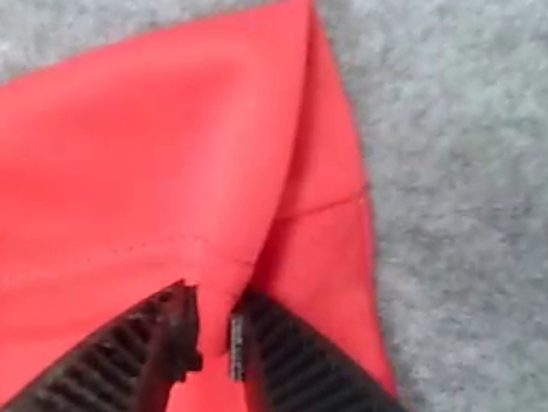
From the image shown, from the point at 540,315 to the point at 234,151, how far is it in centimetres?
7.9

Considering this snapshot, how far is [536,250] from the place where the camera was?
0.14 metres

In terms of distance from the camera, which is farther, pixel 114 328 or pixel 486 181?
pixel 486 181

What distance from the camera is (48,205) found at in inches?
5.02

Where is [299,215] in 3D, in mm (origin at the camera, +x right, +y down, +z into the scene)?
(5, 2, 130)

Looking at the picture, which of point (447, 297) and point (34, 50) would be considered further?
point (447, 297)

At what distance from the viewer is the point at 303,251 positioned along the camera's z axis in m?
0.13

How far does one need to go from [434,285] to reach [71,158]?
0.08 m

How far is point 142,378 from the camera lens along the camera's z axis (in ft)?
0.33

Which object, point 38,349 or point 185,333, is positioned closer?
point 185,333

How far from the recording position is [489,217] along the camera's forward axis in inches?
5.39

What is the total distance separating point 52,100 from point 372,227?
0.227 feet

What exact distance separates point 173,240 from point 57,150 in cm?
2.9

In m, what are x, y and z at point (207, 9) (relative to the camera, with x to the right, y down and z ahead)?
(-0.012, -0.037, 0.120)

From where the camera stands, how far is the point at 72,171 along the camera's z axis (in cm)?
12.4

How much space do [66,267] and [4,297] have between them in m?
0.02

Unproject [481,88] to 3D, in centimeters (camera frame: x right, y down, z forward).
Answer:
(4.0, -2.3, 12.7)

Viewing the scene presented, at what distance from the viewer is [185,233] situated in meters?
0.13

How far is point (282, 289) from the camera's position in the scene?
13.5 centimetres

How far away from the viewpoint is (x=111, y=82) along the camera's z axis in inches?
4.55

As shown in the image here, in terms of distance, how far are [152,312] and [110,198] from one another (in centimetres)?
2.5
